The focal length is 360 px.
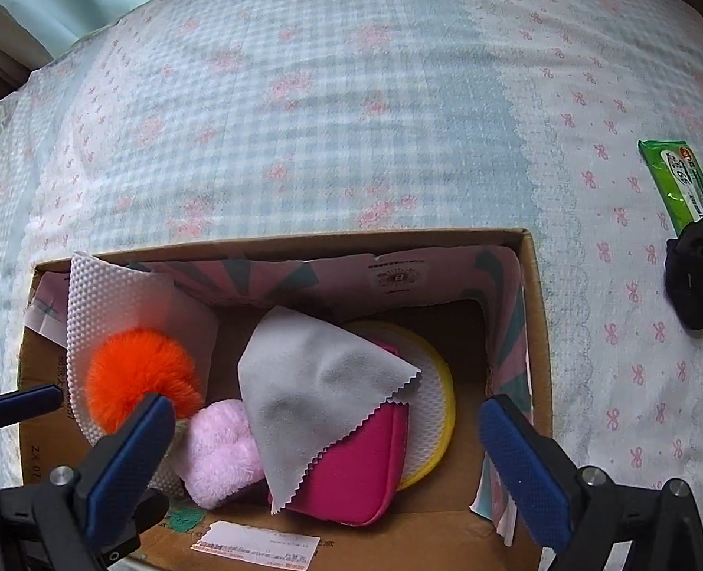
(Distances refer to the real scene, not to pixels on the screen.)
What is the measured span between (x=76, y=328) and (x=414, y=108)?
305mm

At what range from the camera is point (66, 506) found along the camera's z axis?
0.161 ft

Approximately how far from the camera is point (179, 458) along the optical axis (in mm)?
179

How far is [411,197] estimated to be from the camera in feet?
0.87

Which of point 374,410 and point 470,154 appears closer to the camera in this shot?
point 374,410

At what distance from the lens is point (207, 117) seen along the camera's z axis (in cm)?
32.3

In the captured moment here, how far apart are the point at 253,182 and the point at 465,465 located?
26.9 centimetres

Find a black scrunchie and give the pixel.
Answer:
(696, 276)

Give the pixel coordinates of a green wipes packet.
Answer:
[684,193]

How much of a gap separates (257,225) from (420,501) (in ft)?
0.77

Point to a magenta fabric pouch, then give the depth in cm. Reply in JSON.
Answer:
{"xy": [359, 471], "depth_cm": 16.4}

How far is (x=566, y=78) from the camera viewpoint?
0.867ft

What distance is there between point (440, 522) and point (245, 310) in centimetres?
19.6

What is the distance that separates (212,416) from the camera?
188mm

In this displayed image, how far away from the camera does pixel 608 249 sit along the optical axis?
22.6 cm

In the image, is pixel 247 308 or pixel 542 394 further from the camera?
pixel 247 308

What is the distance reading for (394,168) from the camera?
0.887 feet

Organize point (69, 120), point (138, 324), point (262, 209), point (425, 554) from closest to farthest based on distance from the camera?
point (425, 554), point (138, 324), point (262, 209), point (69, 120)

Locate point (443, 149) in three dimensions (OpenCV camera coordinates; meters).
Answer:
(0.074, -0.108, 0.268)

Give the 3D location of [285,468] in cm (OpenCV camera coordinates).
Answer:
(-3.0, 8.7, 15.5)
